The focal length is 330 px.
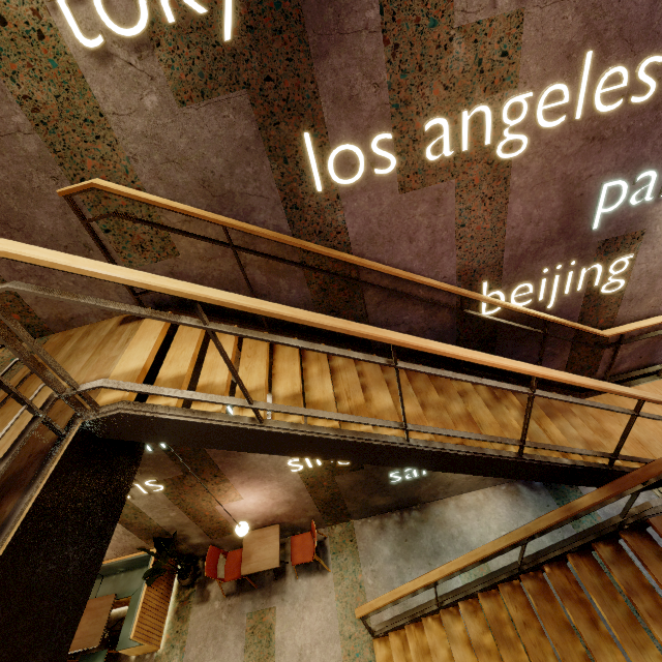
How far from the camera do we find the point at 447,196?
2949mm

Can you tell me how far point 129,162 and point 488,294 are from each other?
3.52 metres

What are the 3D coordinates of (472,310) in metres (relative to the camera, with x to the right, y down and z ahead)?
(1.59, -0.23, 3.72)

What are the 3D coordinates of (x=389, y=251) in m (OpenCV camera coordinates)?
(0.56, -0.76, 3.19)

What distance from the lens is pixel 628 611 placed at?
325 cm

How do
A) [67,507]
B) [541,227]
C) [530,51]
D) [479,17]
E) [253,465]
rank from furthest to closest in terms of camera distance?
[253,465] → [541,227] → [530,51] → [479,17] → [67,507]

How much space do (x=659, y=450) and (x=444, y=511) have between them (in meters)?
3.34

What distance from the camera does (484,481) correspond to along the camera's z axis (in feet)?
19.6

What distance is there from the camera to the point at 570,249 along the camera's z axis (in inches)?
135

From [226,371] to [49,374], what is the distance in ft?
3.58

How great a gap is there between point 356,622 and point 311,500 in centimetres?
182

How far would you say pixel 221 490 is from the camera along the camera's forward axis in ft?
16.8

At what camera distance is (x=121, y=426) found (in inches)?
84.0

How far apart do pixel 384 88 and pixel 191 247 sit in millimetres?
1993

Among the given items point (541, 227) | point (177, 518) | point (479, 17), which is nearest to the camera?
point (479, 17)

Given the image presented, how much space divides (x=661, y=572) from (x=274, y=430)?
401 centimetres

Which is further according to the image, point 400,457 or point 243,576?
point 243,576

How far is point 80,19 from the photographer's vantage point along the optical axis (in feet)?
6.70

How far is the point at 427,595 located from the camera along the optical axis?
5109 millimetres

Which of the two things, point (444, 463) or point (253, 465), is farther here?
point (253, 465)

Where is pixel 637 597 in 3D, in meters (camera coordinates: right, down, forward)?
(2.97, 2.58, 3.20)

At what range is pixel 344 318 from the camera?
356 cm

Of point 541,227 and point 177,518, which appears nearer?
point 541,227
